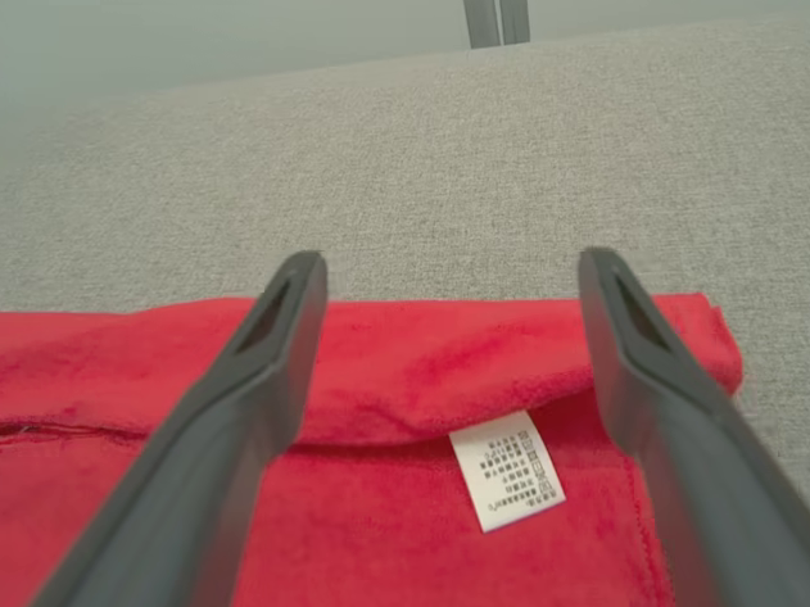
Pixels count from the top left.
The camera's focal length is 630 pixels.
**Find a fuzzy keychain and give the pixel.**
I don't see the fuzzy keychain anywhere in the frame.

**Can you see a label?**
Yes

